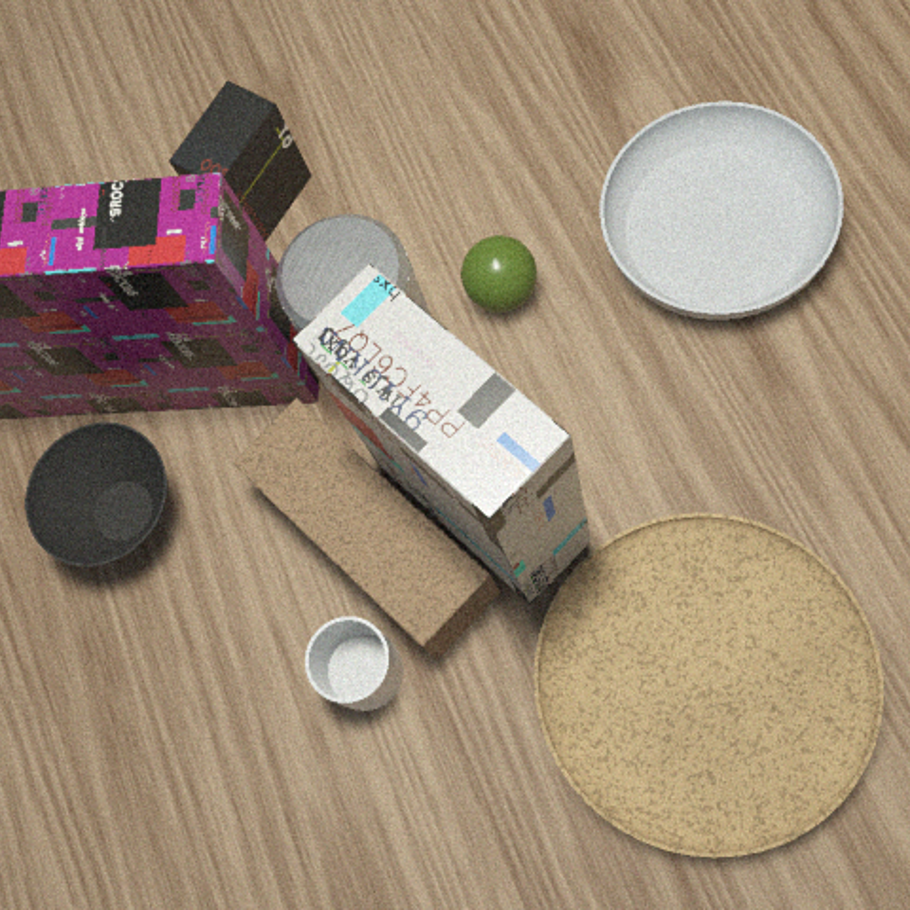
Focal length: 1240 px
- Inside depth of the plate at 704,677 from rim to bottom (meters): 0.011
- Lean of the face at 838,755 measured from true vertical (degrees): 69
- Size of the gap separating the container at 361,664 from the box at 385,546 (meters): 0.009
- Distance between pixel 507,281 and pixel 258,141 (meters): 0.159
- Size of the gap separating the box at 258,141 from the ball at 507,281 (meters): 0.123
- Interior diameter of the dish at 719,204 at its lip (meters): 0.126
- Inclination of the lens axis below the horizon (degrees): 70
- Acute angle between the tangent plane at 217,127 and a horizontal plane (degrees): 0
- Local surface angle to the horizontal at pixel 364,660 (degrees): 0
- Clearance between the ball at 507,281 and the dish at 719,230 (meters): 0.040
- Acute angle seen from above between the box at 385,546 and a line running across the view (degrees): 44
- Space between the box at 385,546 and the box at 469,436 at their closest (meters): 0.006
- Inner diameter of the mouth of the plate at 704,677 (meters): 0.166
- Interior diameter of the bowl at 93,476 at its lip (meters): 0.078
